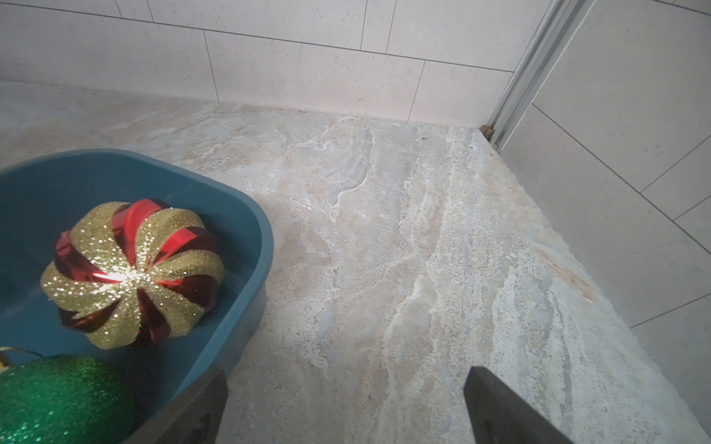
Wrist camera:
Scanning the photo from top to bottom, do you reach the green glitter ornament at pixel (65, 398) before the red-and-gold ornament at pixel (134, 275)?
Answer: no
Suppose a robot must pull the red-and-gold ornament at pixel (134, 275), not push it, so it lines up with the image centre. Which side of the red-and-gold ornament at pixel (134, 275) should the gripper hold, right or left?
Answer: right
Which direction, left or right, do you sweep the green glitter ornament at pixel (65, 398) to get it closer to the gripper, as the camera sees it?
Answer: right
